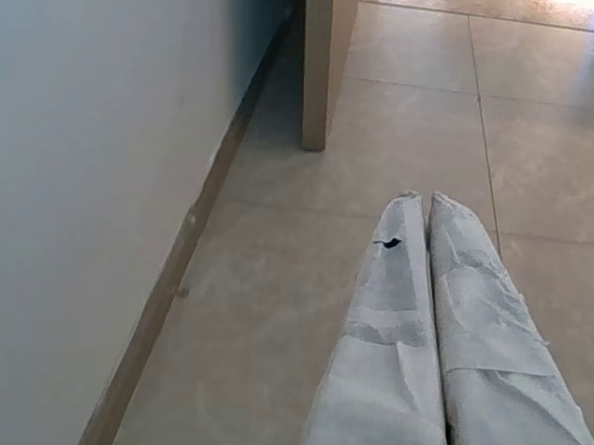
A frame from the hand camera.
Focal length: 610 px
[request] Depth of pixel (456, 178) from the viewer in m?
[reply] 1.389 m
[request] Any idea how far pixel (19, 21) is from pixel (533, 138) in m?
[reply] 1.299 m
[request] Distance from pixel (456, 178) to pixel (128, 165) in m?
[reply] 0.800 m
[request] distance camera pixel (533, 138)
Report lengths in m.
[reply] 1.542 m
